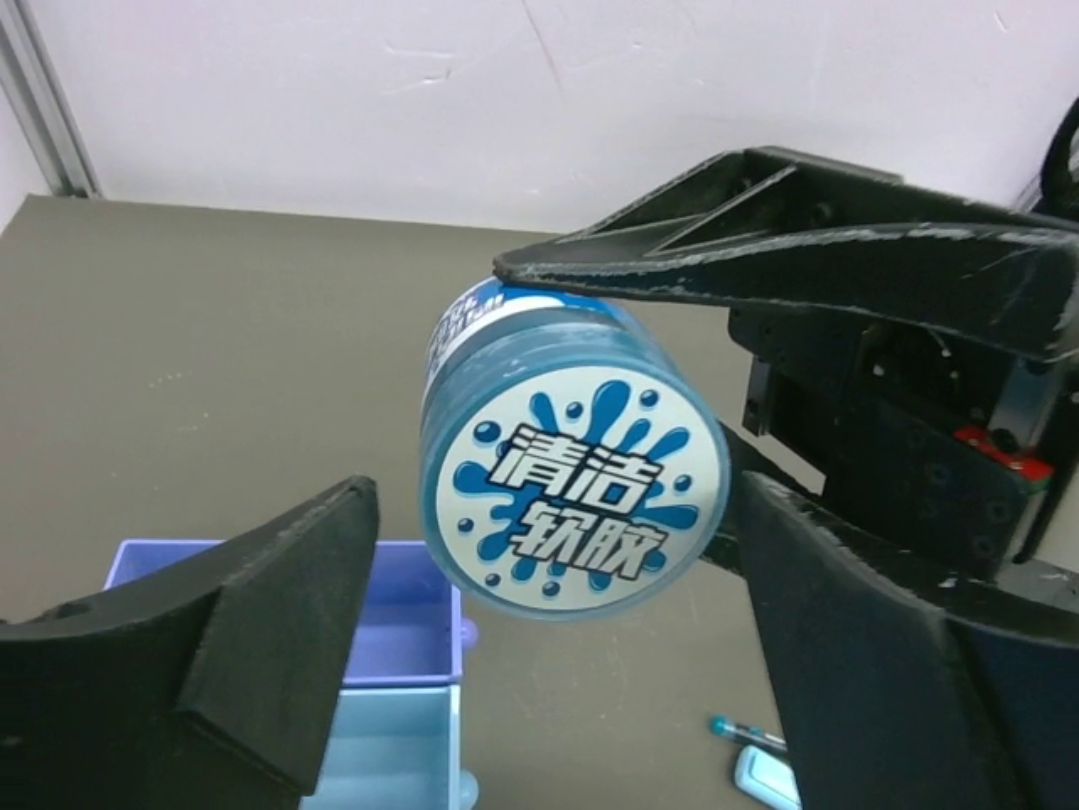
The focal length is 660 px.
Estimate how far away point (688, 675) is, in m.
0.401
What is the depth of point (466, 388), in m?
0.129
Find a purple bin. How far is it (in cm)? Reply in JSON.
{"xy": [413, 633], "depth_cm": 38.6}
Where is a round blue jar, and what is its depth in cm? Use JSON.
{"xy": [575, 463], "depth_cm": 13.2}
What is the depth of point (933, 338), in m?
0.160
